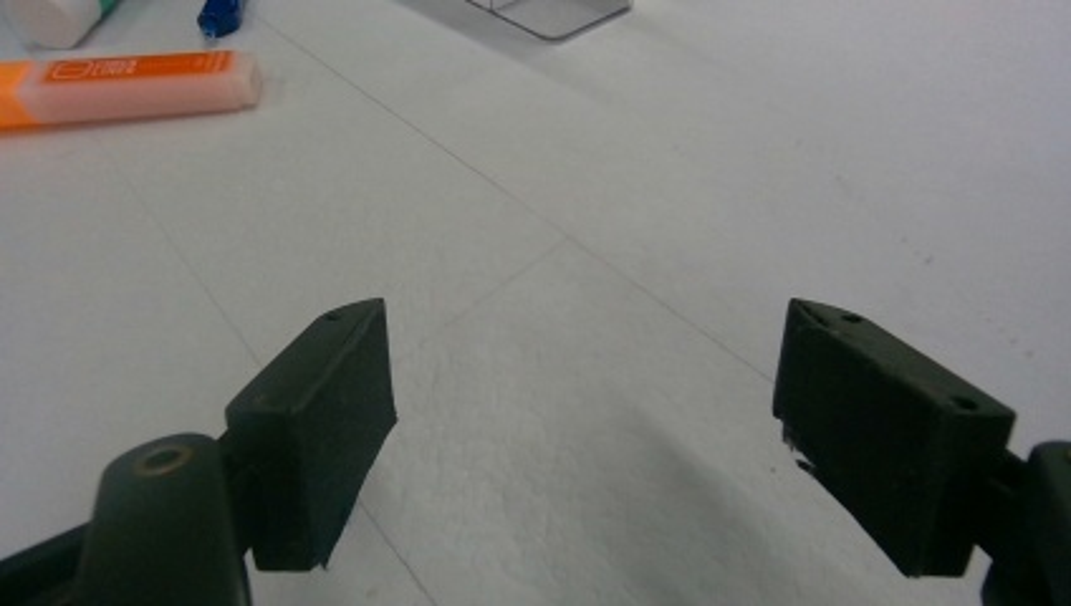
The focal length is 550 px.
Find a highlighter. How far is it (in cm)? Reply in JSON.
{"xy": [188, 82], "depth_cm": 20.8}
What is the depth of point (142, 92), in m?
0.206
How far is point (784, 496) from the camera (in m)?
0.125
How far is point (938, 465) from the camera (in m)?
0.066
